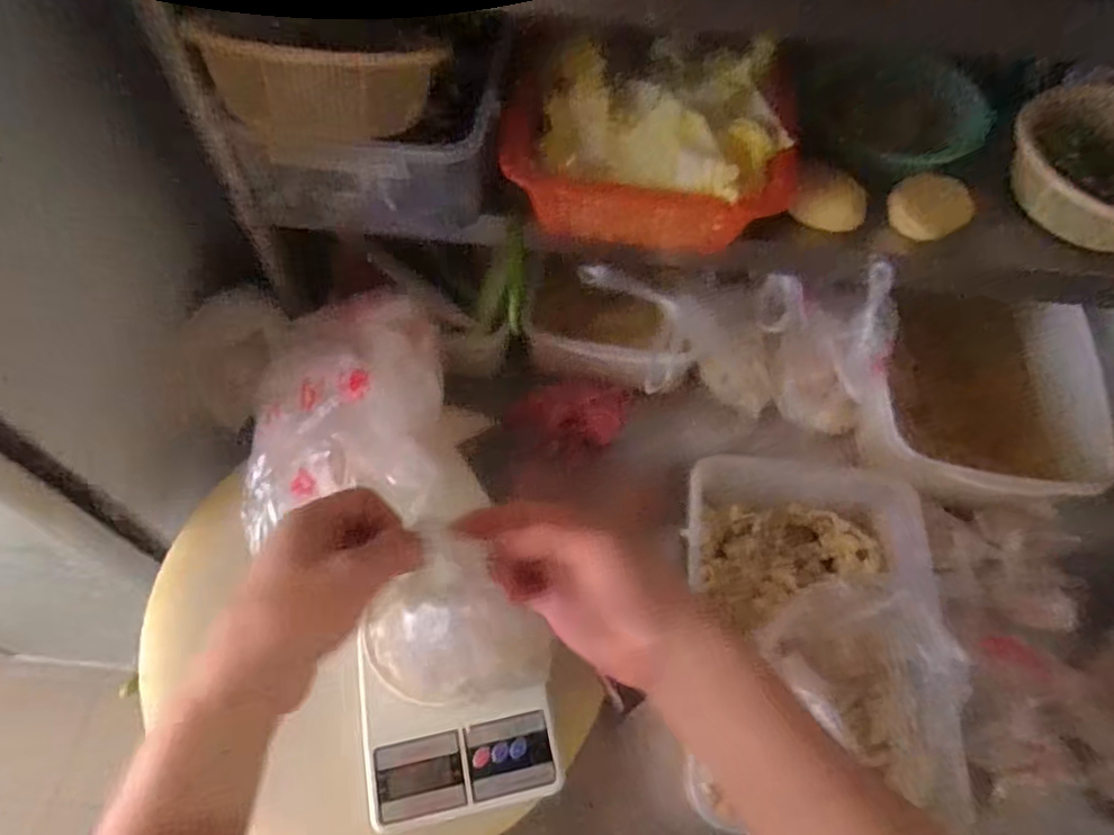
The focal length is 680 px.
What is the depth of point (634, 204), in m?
0.525
